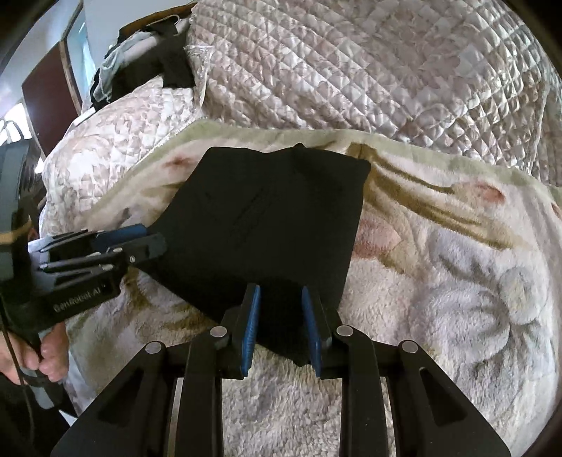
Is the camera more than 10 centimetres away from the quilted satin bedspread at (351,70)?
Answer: yep
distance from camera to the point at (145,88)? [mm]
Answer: 346 millimetres
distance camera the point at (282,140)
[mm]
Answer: 361 millimetres
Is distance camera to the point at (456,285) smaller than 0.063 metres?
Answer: nope
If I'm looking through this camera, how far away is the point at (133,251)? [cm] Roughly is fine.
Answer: 14 centimetres
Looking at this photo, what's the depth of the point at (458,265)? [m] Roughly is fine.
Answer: 0.14 metres
